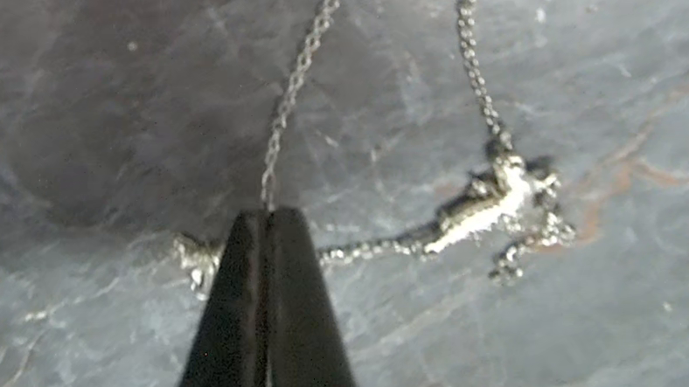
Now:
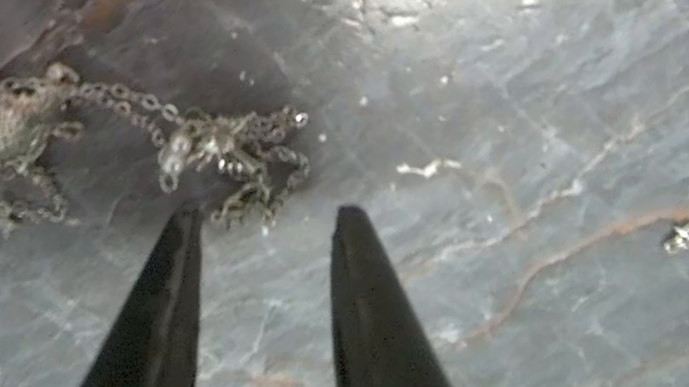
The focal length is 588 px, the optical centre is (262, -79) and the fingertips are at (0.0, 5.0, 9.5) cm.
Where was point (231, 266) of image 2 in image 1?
[497, 53]
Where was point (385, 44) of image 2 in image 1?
out of view
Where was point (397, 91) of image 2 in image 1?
out of view
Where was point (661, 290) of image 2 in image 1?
out of view
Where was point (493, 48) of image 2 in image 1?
out of view
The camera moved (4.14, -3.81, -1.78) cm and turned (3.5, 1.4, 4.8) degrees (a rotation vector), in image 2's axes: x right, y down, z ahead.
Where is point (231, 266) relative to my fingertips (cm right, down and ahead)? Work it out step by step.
Match in image 1: (497, 53)
Lens distortion: small
With the camera's turn undone = (497, 53) rotated by (-3.5, -1.4, -4.8) degrees = (496, 70)
Shift in x = 496 − 231 = 265 px
Pixels from centre = 496 − 262 = 234 px
Depth = (focal length × move right − pixels from centre × move ahead) ÷ shift = (588 × 4.14 − 234 × (-1.78)) ÷ 265 = (2434.32 − (-416.52)) ÷ 265 = 2850.84 ÷ 265 = 10.8 cm
Right of the camera ≈ -0.6 cm
Down from the camera ≈ 6.0 cm
Offset = (right, down, depth) − fingertips = (-0.6, 6.0, 10.8) − (0.0, 5.0, 9.5) = (-0.6, 1.0, 1.3) cm
Would the fingertips close on that exact spot? maybe
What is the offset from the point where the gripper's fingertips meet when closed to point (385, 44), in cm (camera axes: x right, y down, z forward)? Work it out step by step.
Match in image 1: out of view, so can't triangulate
Estimated depth ≈ 10.0 cm
Right of the camera = (x − centre x) × depth ÷ focal length = (385 − 262) × 10.0 ÷ 588 = 2.1 cm
Down from the camera = (y − centre y) × depth ÷ focal length = (44 − (-79)) × 10.0 ÷ 588 = 2.1 cm
Offset = (right, down, depth) − fingertips = (2.1, 2.1, 10.0) − (0.0, 5.0, 9.5) = (2.1, -2.9, 0.5) cm
Would the fingertips close on that exact spot? no
